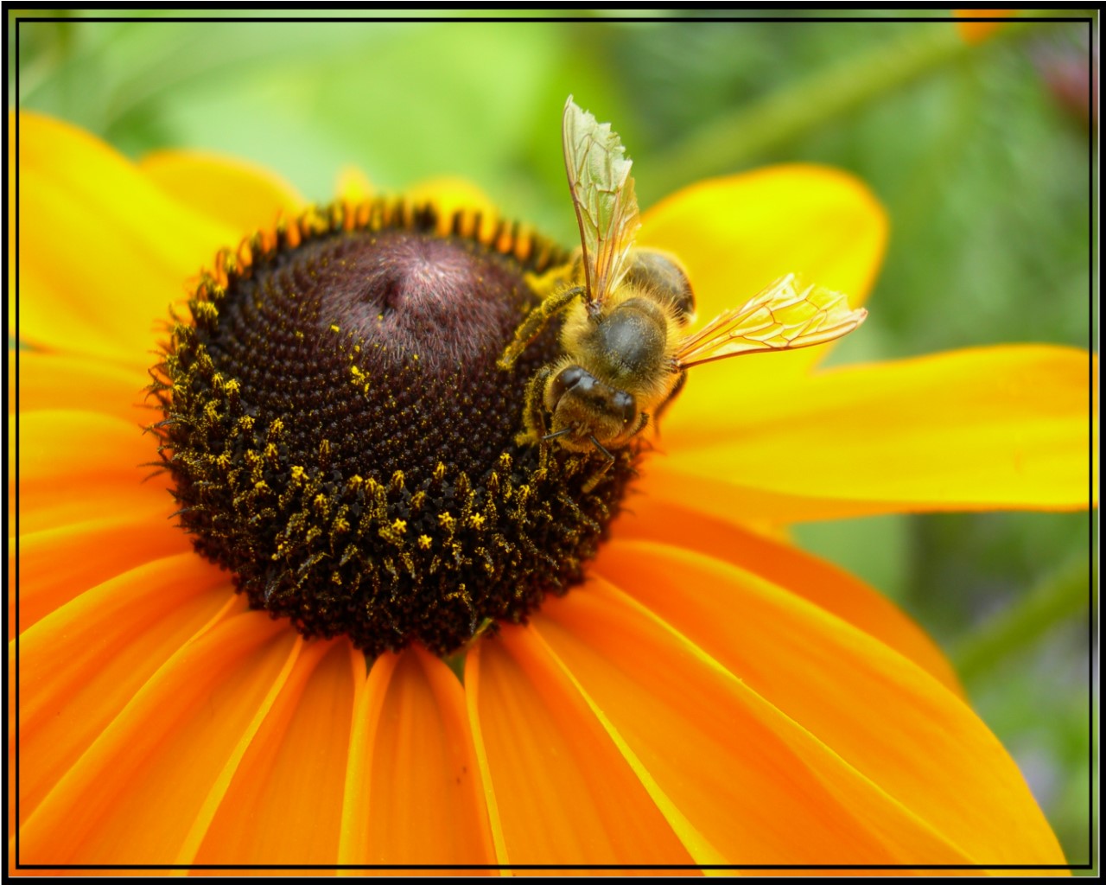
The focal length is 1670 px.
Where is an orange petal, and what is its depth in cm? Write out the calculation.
Position in the image: (814, 715)
Endpoints: (549, 604), (1062, 861)
Span in pixels = √((1062 - 549)² + (861 - 604)²) = 574 px
Physical span ≈ 2.5 cm
Distance = focal length · physical span / span in pixels = 1670 · 2.5 / 574 = 7.3 cm
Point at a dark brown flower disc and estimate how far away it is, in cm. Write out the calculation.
Position in the image: (378, 427)
Endpoints: (255, 238), (497, 620)
Span in pixels = √((497 - 255)² + (620 - 238)²) = 452 px
Physical span ≈ 2.0 cm
Distance = focal length · physical span / span in pixels = 1670 · 2.0 / 452 = 7.4 cm
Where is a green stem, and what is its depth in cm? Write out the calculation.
Position in the image: (812, 104)
Endpoints: (643, 181), (1031, 21)
Span in pixels = √((1031 - 643)² + (181 - 21)²) = 420 px
Physical span ≈ 2.9 cm
Distance = focal length · physical span / span in pixels = 1670 · 2.9 / 420 = 11.5 cm
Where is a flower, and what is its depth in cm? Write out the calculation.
Position in the image: (597, 672)
Endpoints: (24, 564), (1085, 502)
Span in pixels = √((1085 - 24)² + (564 - 502)²) = 1063 px
Physical span ≈ 4.7 cm
Distance = focal length · physical span / span in pixels = 1670 · 4.7 / 1063 = 7.4 cm
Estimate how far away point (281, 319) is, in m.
0.074
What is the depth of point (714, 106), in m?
0.134
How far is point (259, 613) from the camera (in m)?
0.073
